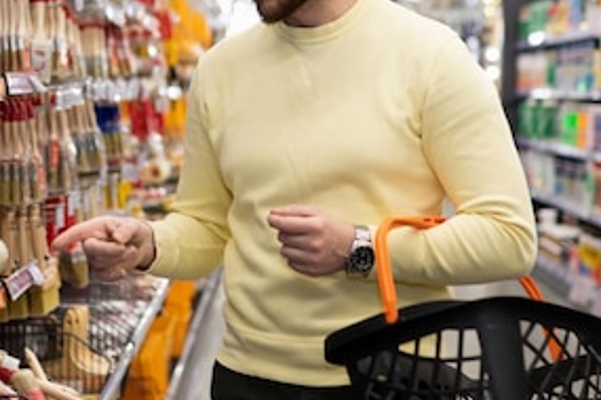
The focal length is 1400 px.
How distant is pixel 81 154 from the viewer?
14.3ft

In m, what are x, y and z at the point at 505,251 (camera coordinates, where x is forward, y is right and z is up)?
(2.15, 0.31, -0.08)

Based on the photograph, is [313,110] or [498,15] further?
[498,15]

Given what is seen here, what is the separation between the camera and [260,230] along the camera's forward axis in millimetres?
2321

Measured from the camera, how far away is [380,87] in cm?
222

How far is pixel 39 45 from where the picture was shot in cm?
361

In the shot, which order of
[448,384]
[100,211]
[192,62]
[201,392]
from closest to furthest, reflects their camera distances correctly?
[448,384] → [100,211] → [201,392] → [192,62]

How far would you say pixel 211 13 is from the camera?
10627mm

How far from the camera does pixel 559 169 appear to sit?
1170 centimetres

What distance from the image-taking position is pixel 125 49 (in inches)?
219

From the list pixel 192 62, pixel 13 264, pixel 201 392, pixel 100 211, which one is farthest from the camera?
pixel 192 62

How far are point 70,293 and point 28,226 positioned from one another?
1.54m

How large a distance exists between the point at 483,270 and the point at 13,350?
2220 mm

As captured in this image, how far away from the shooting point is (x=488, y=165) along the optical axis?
2175 millimetres

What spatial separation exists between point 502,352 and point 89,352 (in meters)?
2.32

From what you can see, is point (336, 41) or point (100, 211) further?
point (100, 211)

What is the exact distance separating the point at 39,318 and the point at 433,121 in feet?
7.12

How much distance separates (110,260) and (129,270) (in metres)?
0.15

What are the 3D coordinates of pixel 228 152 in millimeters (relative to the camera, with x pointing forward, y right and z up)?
(2334, -120, 79)

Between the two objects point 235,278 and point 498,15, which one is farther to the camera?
point 498,15

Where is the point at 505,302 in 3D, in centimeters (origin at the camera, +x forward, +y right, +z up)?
(198, 29, -14)

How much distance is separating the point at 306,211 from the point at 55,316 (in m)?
2.21

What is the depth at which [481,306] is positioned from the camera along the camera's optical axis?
6.45 feet
